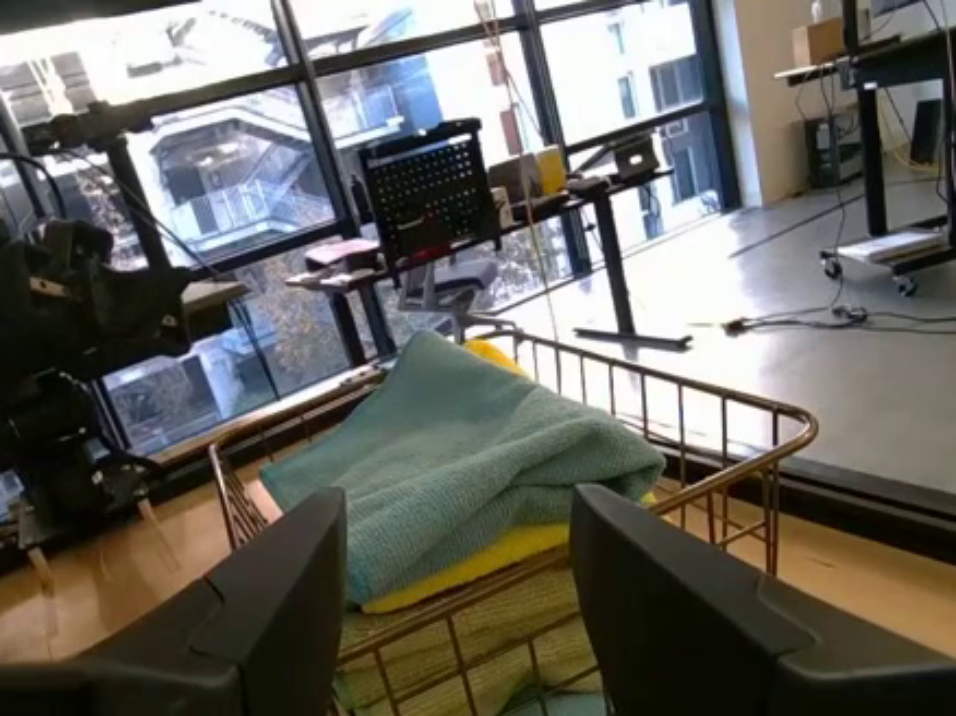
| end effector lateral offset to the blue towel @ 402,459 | left 7 millimetres |
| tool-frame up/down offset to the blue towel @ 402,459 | down 104 millimetres |
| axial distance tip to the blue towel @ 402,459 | 237 millimetres |
